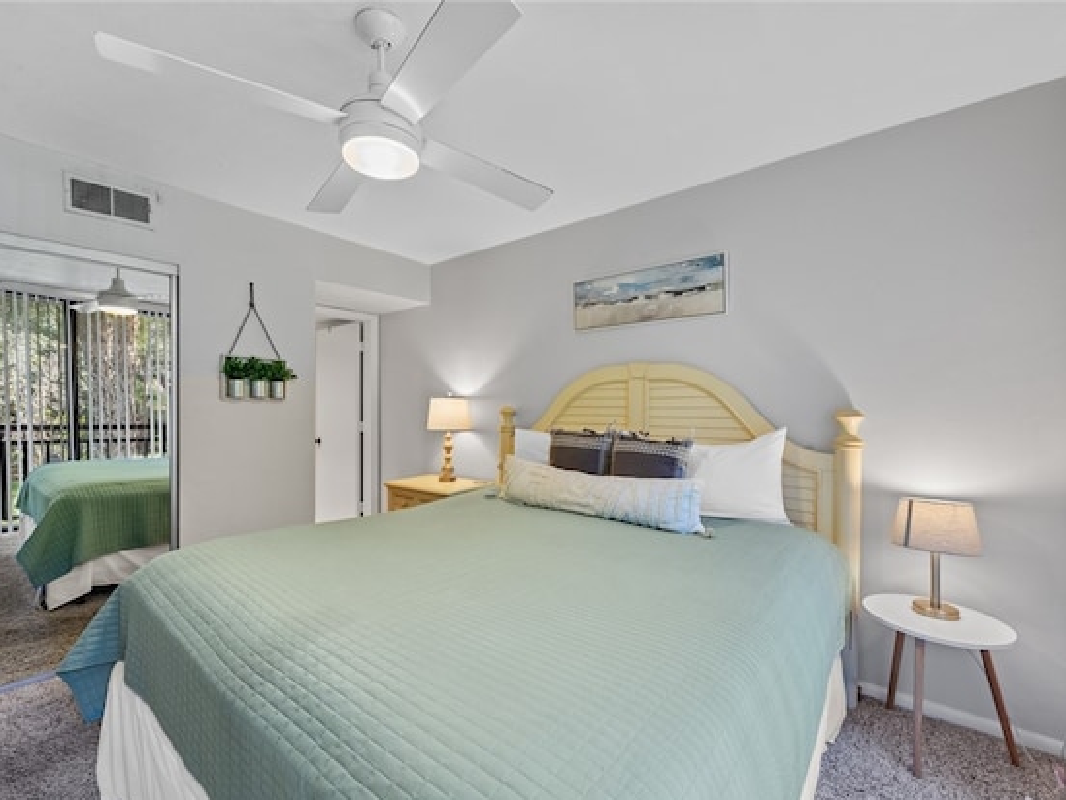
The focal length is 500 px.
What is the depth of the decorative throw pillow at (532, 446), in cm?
283.0
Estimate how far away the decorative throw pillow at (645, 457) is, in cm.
225.4
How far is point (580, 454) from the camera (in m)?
2.486
